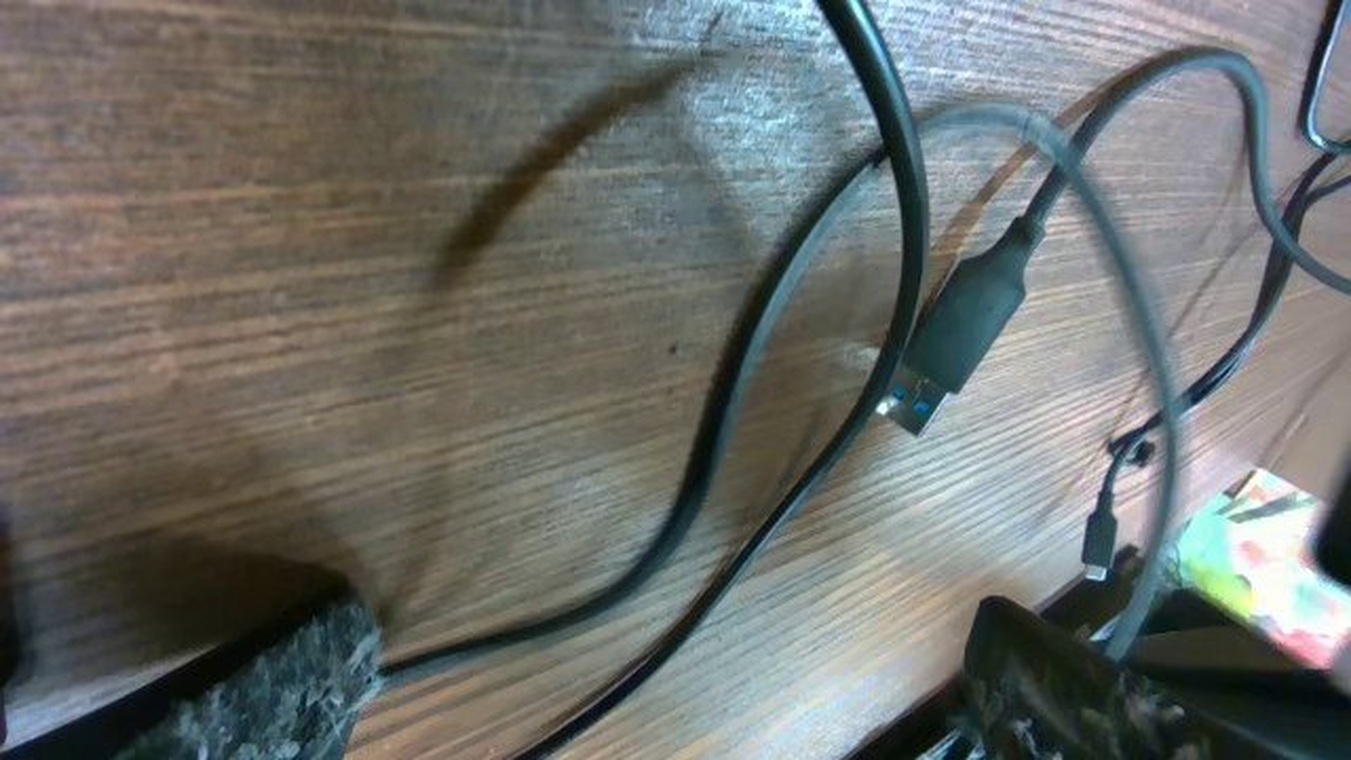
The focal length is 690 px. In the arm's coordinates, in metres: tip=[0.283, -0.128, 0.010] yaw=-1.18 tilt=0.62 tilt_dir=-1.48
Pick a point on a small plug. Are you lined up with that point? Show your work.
Small plug: at (1100, 530)
Going straight down, the gripper lands at: (576, 502)
Gap right in the image ~ 0.228 m
Gap up in the image ~ -0.134 m
Image right, in the arm's axes = (cos(yaw), sin(yaw)) = (cos(-1.18), sin(-1.18)) = (0.381, -0.925)
Image up, in the arm's axes = (-sin(yaw), cos(yaw)) = (0.925, 0.381)
Move = gap right * image right + gap up * image up = 0.228 * (0.381, -0.925) + (-0.134) * (0.925, 0.381) = (-0.037, -0.262) m
Target = tip + move = (0.283, -0.128) + (-0.037, -0.262) = (0.246, -0.390) m
Distance to move = sqrt((-0.037)**2 + (-0.262)**2) = 0.265 m
Lined up (within 0.02 m)? 0.265 >= 0.02, so no
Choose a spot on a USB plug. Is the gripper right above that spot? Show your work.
USB plug: at (982, 294)
Going straight down, the gripper lands at: (576, 502)
Gap right in the image ~ 0.088 m
Gap up in the image ~ 0.017 m
Image right, in the arm's axes = (cos(yaw), sin(yaw)) = (cos(-1.18), sin(-1.18)) = (0.381, -0.925)
Image up, in the arm's axes = (-sin(yaw), cos(yaw)) = (0.925, 0.381)
Move = gap right * image right + gap up * image up = 0.088 * (0.381, -0.925) + 0.017 * (0.925, 0.381) = (0.049, -0.075) m
Target = tip + move = (0.283, -0.128) + (0.049, -0.075) = (0.332, -0.203) m
Distance to move = sqrt(0.049**2 + (-0.075)**2) = 0.090 m
Lined up (within 0.02 m)? 0.090 >= 0.02, so no
